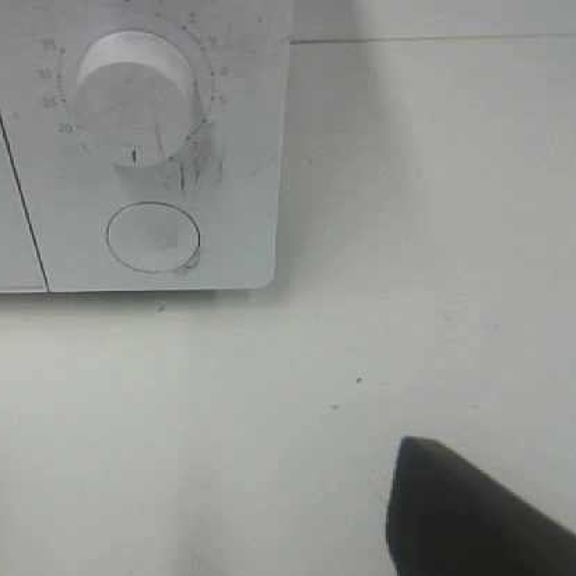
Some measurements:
Along the tool's up/down axis, how far is the timer knob near column 134, row 94 from the gripper's pointing line? Answer in a sentence.
Answer: In the gripper frame, the vertical correction needed to align with the timer knob near column 134, row 94 is 2.3 inches up.
What's the horizontal offset of the timer knob near column 134, row 94 from the tool tip in this view? Answer in a sentence.
Answer: Measured sideways from the fingers, the position of the timer knob near column 134, row 94 is 0.5 inches left.
Would the gripper still be short of the round door button near column 153, row 236 after advancing 3 inches in the direction it points? True or false?
Answer: true
